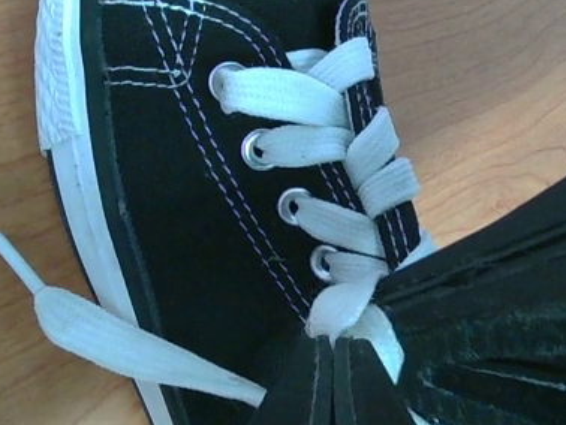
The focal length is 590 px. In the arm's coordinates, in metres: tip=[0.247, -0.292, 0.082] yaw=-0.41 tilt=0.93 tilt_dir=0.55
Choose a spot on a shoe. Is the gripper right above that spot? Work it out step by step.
Shoe: pixel (237, 190)
Where the gripper would land: (228, 366)
Offset right in the picture: about 0.002 m
Offset up in the picture: about 0.039 m
Picture right, in the arm's axes = (cos(yaw), sin(yaw)) = (cos(-0.41), sin(-0.41)) = (0.917, -0.399)
Picture up, in the arm's axes = (-sin(yaw), cos(yaw)) = (0.399, 0.917)
Move = offset right * picture right + offset up * picture up = 0.002 * (0.917, -0.399) + 0.039 * (0.399, 0.917) = (0.017, 0.035) m
Goal = tip + move = (0.247, -0.292) + (0.017, 0.035) = (0.264, -0.257) m
Length of the move = sqrt(0.017^2 + 0.035^2) = 0.039 m
Lined up (within 0.02 m)? 0.039 >= 0.02, so no
